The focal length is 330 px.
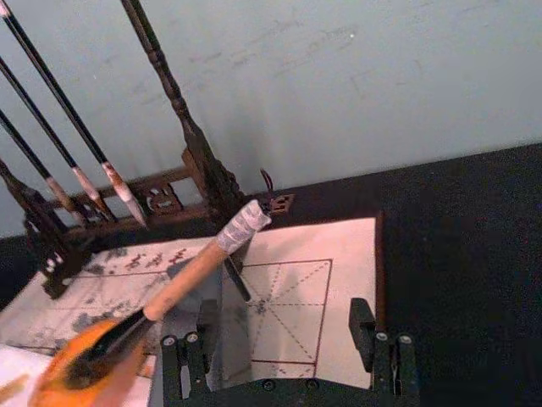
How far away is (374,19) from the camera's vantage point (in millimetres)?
311

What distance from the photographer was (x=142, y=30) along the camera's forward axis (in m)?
0.255

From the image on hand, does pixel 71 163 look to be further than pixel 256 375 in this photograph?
Yes

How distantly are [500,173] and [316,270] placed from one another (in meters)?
0.200

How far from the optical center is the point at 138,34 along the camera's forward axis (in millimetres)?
258

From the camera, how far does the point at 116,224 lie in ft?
1.268

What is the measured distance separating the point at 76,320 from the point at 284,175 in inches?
11.55

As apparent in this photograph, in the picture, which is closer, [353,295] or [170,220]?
[353,295]

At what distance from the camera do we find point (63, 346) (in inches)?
13.27

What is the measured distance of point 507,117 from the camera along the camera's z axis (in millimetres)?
330

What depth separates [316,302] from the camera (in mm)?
267

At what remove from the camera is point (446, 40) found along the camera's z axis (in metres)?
0.306

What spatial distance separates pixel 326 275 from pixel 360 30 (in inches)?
9.21

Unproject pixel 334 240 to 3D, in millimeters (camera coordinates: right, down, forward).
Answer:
(62, 35, 319)

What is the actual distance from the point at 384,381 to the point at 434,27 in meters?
0.311

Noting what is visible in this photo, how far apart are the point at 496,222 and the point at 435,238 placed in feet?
0.158

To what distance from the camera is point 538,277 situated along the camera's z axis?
0.221 metres

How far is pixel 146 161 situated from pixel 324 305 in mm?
342

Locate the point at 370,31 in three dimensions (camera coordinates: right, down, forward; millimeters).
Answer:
(97, -165, 318)

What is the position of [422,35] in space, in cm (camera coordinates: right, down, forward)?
(14.3, -15.7, 30.9)

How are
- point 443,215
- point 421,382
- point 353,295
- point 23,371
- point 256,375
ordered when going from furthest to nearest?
1. point 23,371
2. point 443,215
3. point 353,295
4. point 256,375
5. point 421,382

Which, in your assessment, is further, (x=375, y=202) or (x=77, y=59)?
(x=77, y=59)

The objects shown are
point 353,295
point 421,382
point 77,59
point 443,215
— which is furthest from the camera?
point 77,59
